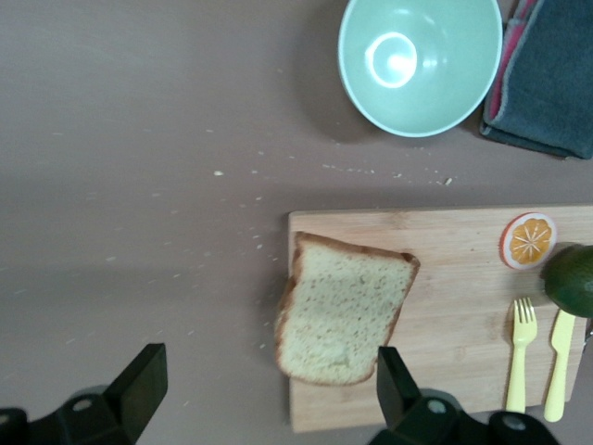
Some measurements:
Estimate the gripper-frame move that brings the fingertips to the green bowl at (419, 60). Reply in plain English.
Shift 4.3 inches to the right, 6.9 inches up and 5.7 inches forward.
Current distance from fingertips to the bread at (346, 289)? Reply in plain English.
About 6.4 inches straight-line.
